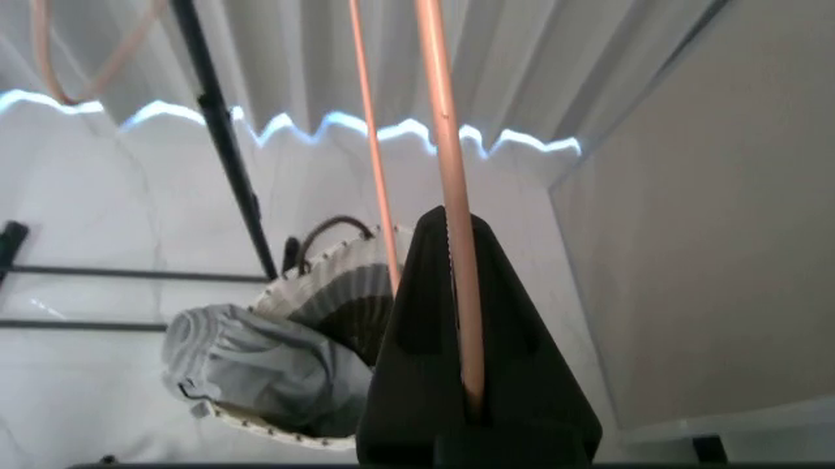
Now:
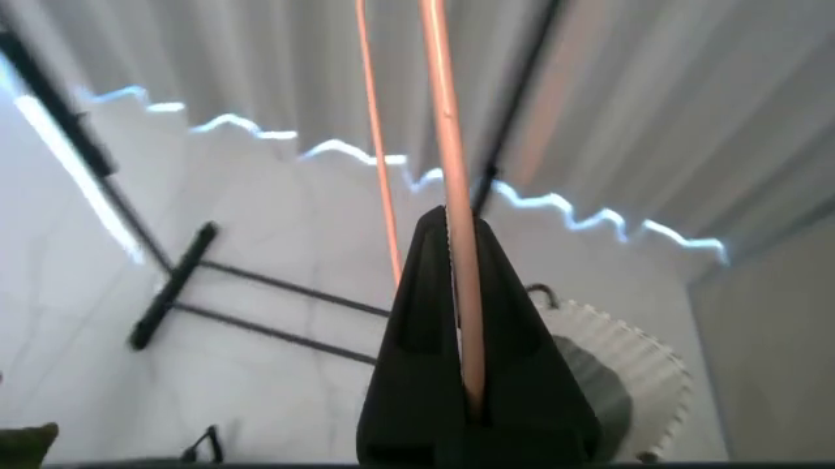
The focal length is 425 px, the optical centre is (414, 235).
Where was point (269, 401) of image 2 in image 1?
[123, 398]
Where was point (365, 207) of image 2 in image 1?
[207, 171]
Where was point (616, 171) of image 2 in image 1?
[455, 85]
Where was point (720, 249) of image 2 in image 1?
[576, 147]
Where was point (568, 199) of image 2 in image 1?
[423, 124]
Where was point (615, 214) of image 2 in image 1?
[474, 130]
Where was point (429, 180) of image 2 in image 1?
[276, 129]
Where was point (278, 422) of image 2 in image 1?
[137, 417]
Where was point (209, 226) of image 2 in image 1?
[15, 226]
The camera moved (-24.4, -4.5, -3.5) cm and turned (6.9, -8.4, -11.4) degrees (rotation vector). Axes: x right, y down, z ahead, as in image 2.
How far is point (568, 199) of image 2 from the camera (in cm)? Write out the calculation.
Same point in image 1: (423, 124)
Lens distortion: small
With the camera's turn undone = (423, 124) rotated by (-6.9, 8.4, 11.4) degrees = (501, 186)
Parallax in x = 501 - 568 = -67 px
Pixels from centre = 501 - 414 = 87 px
Depth = (focal length * move right - pixels from centre * move ahead) / parallax = (425 * (-24.4) - 87 * (-3.5)) / (-67) = (-10370 - (-304.5)) / (-67) = -10065.5 / (-67) = 150.2 cm
